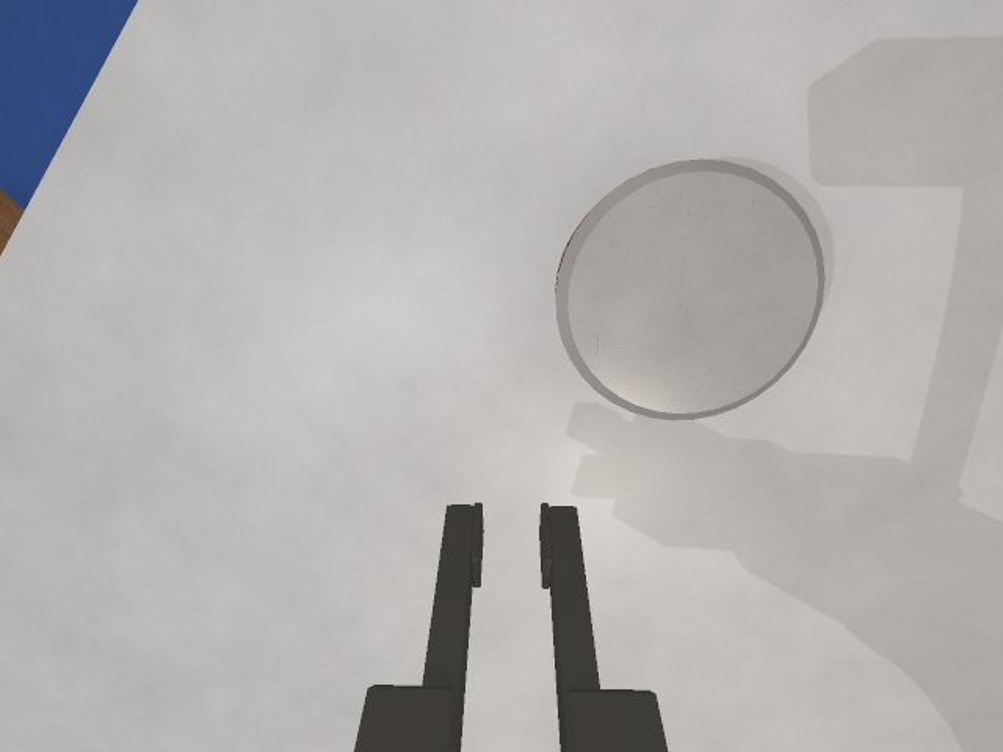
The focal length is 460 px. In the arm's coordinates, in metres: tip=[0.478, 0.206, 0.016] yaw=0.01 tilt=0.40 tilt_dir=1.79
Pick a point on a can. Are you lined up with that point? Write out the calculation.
Can: pixel (690, 289)
Where the gripper would land: (525, 430)
Error right in the image ≈ 0.054 m
Error up in the image ≈ 0.065 m
Image right, in the arm's axes = (cos(yaw), sin(yaw)) = (cos(0.01), sin(0.01)) = (1.000, 0.010)
Image up, in the arm's axes = (-sin(yaw), cos(yaw)) = (-0.010, 1.000)
Move = error right × image right + error up × image up = 0.054 × (1.000, 0.010) + 0.065 × (-0.010, 1.000) = (0.053, 0.066) m
Target = tip + move = (0.478, 0.206) + (0.053, 0.066) = (0.531, 0.272) m
Distance to move = √(0.053² + 0.066²) = 0.085 m
Lined up (within 0.02 m)? 0.085 ≥ 0.02, so no
